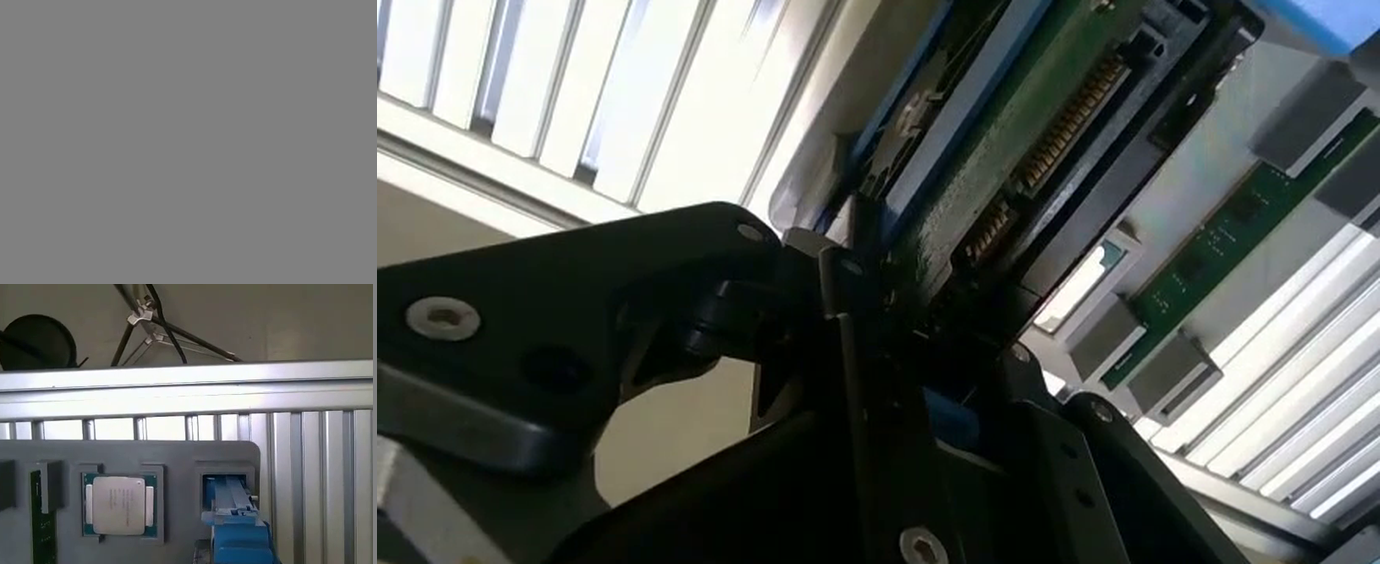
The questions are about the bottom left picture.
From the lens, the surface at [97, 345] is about 1071 mm away.
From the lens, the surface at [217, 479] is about 227 mm away.
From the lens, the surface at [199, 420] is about 263 mm away.
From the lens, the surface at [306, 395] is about 260 mm away.
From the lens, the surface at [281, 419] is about 260 mm away.
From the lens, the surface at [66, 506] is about 250 mm away.
